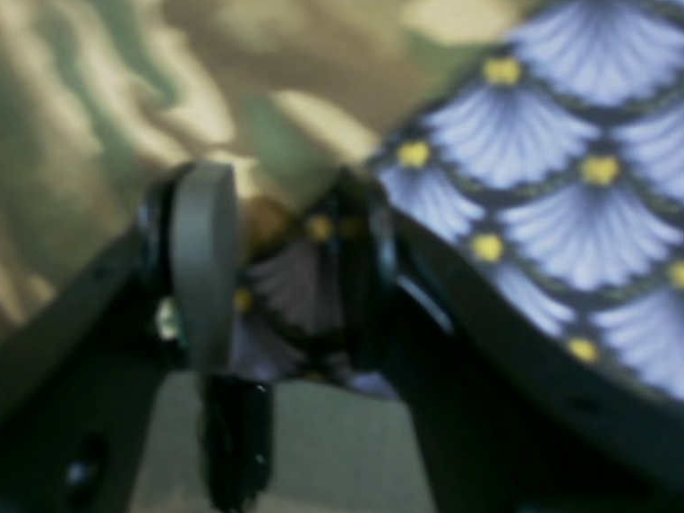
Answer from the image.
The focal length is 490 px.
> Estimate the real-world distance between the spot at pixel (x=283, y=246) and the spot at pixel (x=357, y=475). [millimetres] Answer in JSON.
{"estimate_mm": 800}
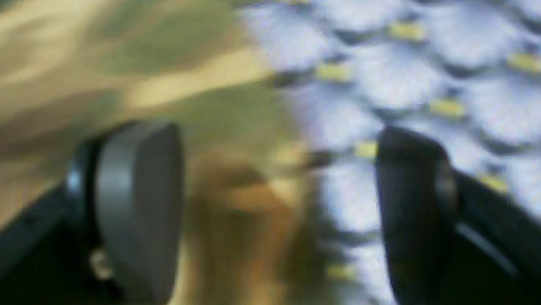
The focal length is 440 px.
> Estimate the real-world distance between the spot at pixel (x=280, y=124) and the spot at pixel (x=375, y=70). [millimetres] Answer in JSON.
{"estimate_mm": 35}
